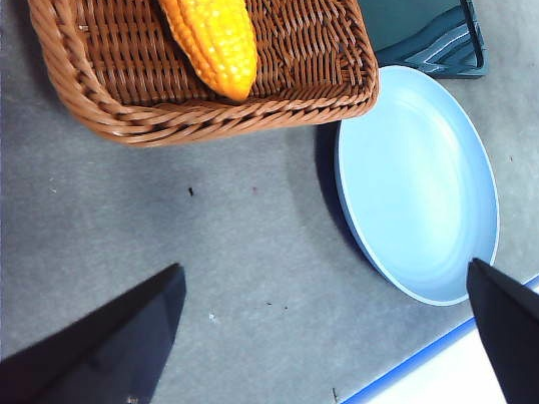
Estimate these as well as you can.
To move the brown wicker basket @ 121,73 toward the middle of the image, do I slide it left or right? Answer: right
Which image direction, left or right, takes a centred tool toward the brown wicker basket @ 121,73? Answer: left
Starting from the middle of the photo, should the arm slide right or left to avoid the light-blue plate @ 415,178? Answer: left
